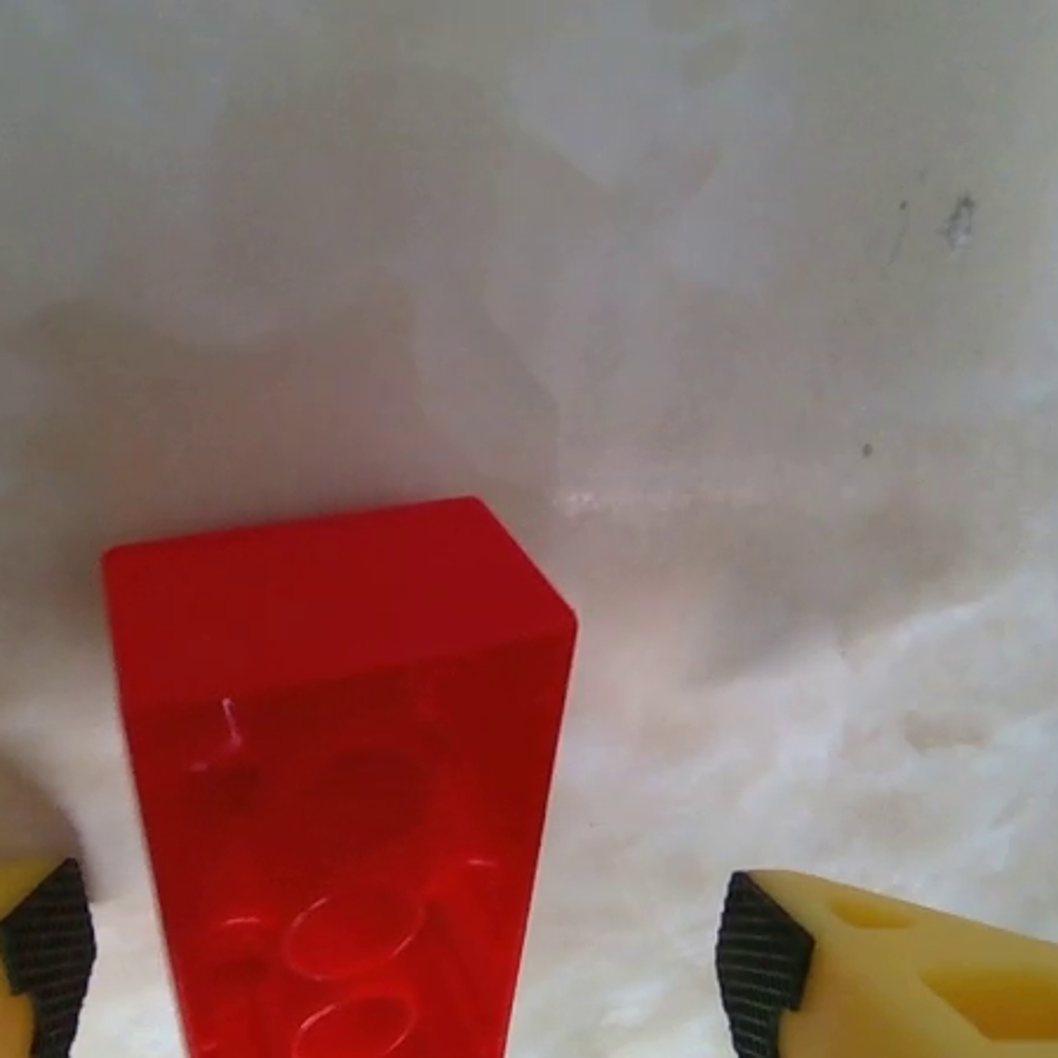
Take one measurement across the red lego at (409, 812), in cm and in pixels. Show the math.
Actual size ≈ 3.2 cm
Edge pixels: (149, 849), (550, 793)
Size in the image = √((550 - 149)² + (849 - 793)²) = 405 px
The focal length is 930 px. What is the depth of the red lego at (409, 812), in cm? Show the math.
Depth = focal length · actual size / size in the image = 930 · 3.2 / 405 = 7.3 cm
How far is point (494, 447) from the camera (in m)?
0.082
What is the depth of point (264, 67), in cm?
6.0
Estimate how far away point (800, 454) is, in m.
0.095
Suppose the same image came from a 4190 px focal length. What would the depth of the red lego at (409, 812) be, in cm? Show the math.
Depth = focal length · actual size / size in the image = 4190 · 3.2 / 405 = 33.1 cm
